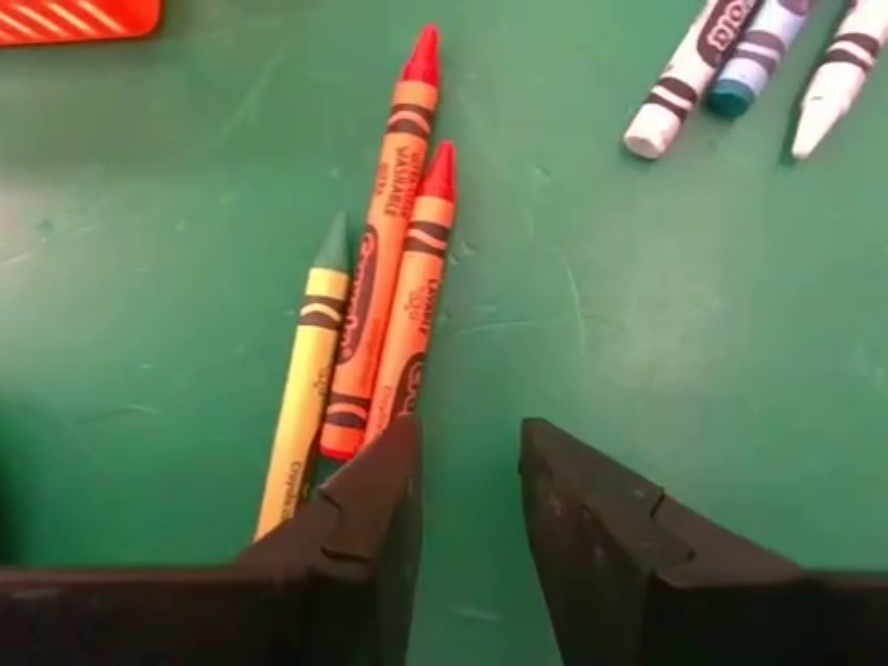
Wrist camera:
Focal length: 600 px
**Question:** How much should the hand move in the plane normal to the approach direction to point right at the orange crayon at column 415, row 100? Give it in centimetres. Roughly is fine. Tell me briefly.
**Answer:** It's 1 cm left and 6 cm up.

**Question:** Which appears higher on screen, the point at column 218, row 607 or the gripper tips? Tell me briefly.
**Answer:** In the image, the gripper tips appear higher than the point at column 218, row 607.

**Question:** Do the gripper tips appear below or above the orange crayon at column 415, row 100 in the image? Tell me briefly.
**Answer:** In the image, the gripper tips are below the orange crayon at column 415, row 100.

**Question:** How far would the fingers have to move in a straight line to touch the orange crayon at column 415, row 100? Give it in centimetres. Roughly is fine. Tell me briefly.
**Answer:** Around 7 cm to the orange crayon at column 415, row 100.

